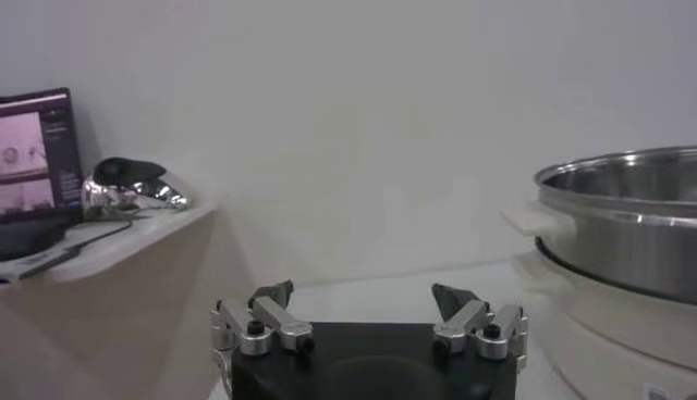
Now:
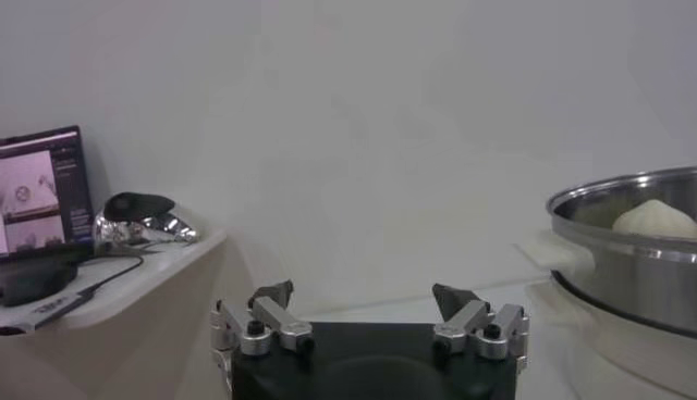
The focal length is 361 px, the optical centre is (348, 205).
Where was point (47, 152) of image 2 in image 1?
[36, 114]
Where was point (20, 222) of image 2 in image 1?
[7, 184]
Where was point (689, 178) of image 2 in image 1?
[676, 158]
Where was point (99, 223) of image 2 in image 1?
[88, 188]
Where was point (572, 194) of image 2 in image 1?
[560, 169]
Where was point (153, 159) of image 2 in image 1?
[144, 125]
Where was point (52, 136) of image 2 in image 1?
[41, 97]
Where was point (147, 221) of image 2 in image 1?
[138, 186]
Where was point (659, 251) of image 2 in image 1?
[640, 215]
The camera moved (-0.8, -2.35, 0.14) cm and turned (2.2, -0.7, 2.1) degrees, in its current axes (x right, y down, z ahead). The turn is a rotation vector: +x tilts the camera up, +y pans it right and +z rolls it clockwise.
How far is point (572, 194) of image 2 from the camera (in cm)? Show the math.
In image 1: (560, 169)
Lens distortion: small
Corrected for the turn = (560, 169) rotated by (-2.2, 0.7, -2.1) degrees = (564, 175)
Parallax in y = 175 - 194 = -19 px
Pixels from centre = 175 - 205 = -30 px
Depth = (focal length * move down - pixels from centre * move ahead) / parallax = (361 * (-2.35) - (-30) * 0.14) / (-19) = (-848.35 - (-4.2)) / (-19) = -844.15 / (-19) = 44.4 cm
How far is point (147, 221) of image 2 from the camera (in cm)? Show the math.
In image 1: (138, 186)
Lens distortion: small
Corrected for the turn = (138, 186) rotated by (-2.2, 0.7, -2.1) degrees = (144, 208)
Parallax in y = 208 - 221 = -13 px
Pixels from centre = 208 - 205 = 3 px
Depth = (focal length * move down - pixels from centre * move ahead) / parallax = (361 * (-2.35) - 3 * 0.14) / (-13) = (-848.35 - 0.42) / (-13) = -848.77 / (-13) = 65.3 cm
